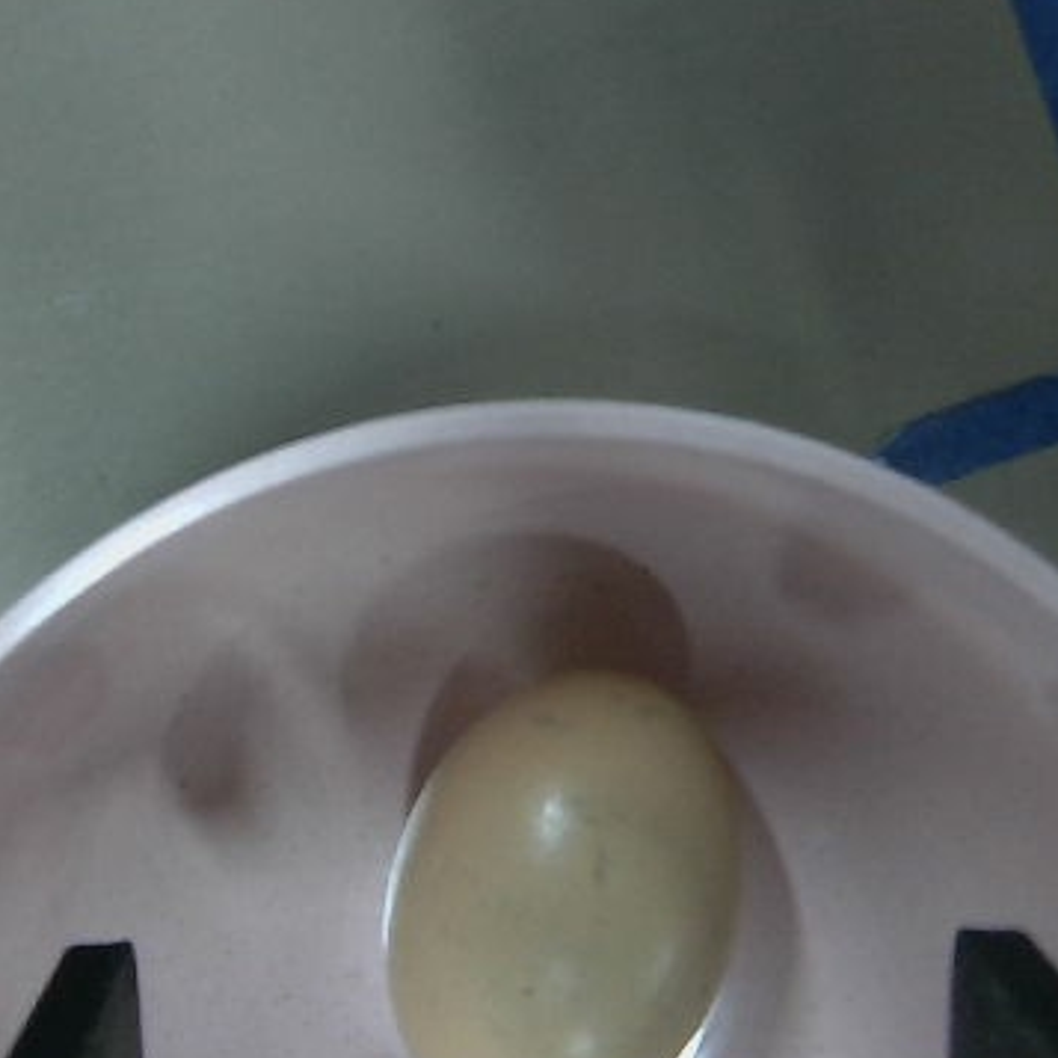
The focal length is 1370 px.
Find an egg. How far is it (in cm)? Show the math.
Pixel: (561, 881)
Endpoints: (386, 905), (736, 905)
Apparent span = 736 - 386 = 350 px
Real span ≈ 4.3 cm
Depth = focal length · real span / apparent span = 1370 · 4.3 / 350 = 16.8 cm
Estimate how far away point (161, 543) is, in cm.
13.3
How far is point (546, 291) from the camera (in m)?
0.194
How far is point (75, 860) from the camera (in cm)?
17.2
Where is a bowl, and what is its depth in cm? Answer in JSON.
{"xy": [173, 760], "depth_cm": 18.2}
